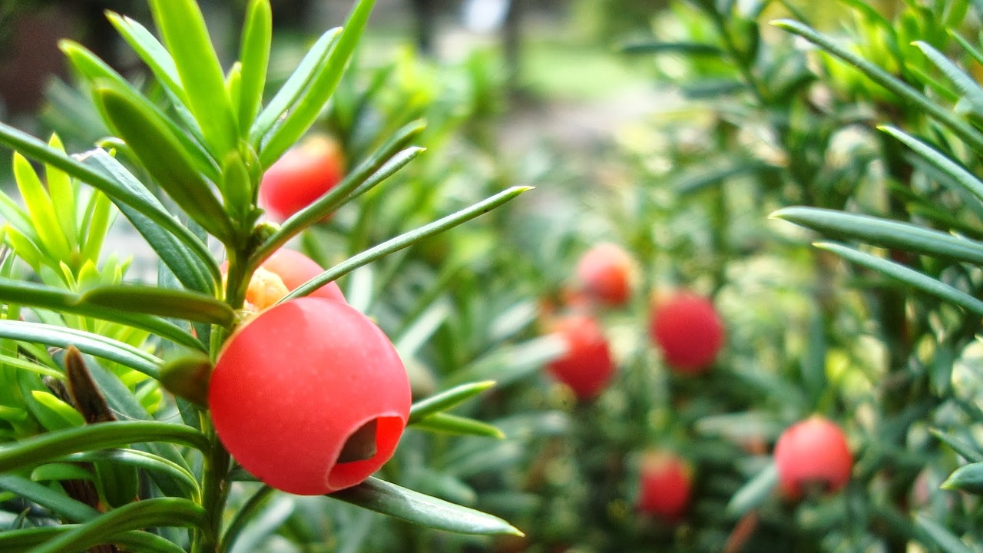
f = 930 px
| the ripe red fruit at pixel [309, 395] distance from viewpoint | 4.6 cm |
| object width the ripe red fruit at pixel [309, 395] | 1.0 cm |
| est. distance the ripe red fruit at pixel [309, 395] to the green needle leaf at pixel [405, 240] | 0.9 cm |
